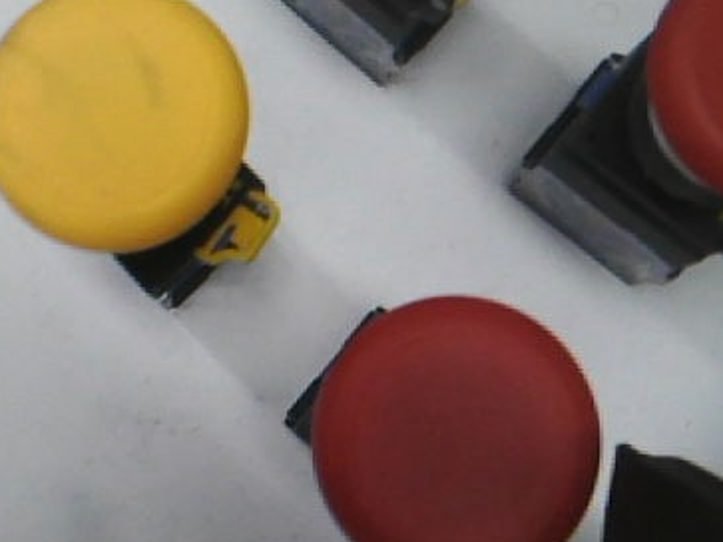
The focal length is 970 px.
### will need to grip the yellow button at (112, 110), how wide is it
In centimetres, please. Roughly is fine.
4

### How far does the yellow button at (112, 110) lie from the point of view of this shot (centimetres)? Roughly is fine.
14

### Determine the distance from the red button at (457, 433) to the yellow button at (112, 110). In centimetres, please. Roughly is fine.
6

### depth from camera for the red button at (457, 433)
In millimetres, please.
129

